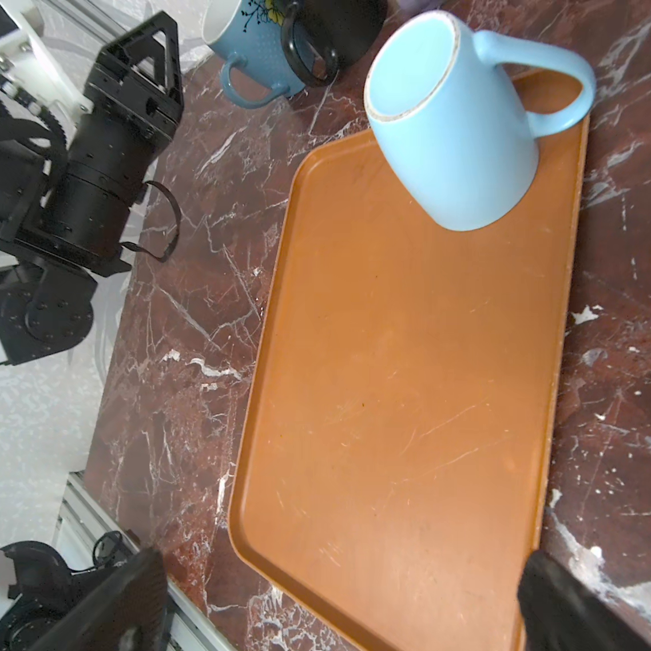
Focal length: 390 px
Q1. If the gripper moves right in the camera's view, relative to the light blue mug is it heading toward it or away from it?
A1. toward it

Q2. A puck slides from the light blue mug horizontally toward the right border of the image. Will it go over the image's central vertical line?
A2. no

